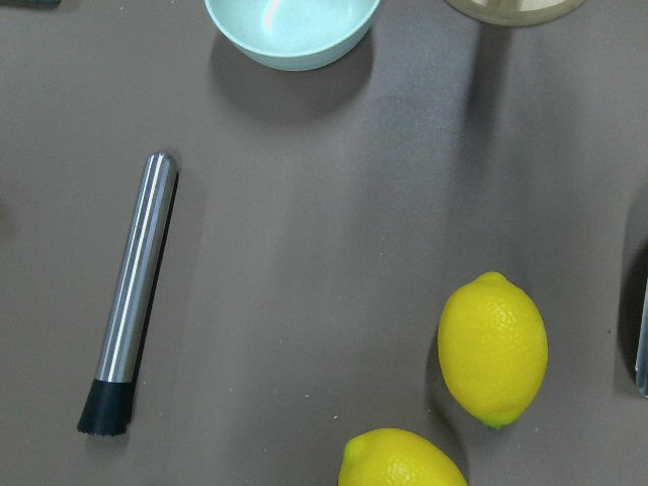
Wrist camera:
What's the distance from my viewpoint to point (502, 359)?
26.5 cm.
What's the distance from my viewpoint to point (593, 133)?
34.8 cm.
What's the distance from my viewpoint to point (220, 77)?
38.8 cm.
